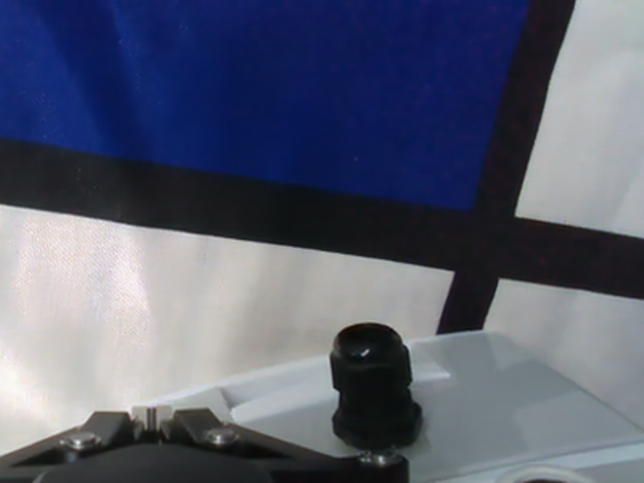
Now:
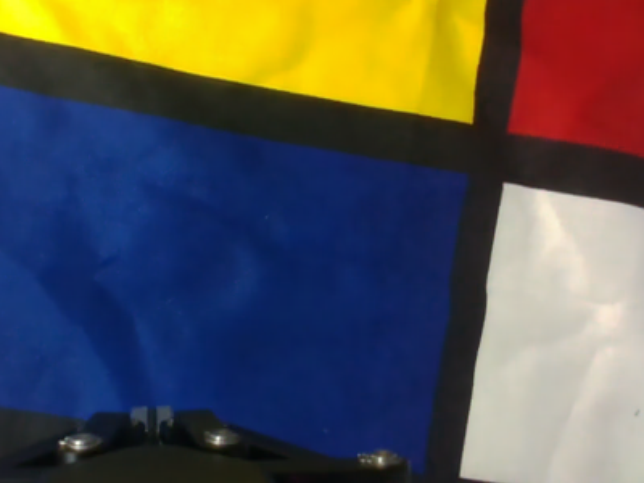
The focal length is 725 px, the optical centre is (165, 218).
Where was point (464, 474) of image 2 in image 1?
[520, 213]
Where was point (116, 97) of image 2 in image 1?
out of view
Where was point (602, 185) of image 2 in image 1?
out of view
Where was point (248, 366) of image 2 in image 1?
[265, 77]
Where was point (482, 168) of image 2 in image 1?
out of view
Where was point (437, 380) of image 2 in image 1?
[502, 98]
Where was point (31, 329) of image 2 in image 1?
out of view
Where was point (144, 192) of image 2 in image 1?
out of view
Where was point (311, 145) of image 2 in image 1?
out of view
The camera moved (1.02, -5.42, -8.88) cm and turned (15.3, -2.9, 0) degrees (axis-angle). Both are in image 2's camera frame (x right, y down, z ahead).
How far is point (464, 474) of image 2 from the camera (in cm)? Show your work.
Match in image 1: (520, 213)
Lens distortion: small
Without the rotation = (520, 213) rotated by (-15.3, 2.9, 0) degrees = (580, 414)
Parallax in x = 580 - 464 = 116 px
Pixels from centre = 580 - 165 = 415 px
Depth = (focal length × move right - pixels from centre × move ahead) / parallax = (725 × 1.02 - 415 × (-8.88)) / 116 = (739.5 - (-3685.2)) / 116 = 4424.7 / 116 = 38.1 cm
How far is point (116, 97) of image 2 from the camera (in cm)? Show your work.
Match in image 1: out of view, so can't triangulate
Depth ≈ 37.0 cm
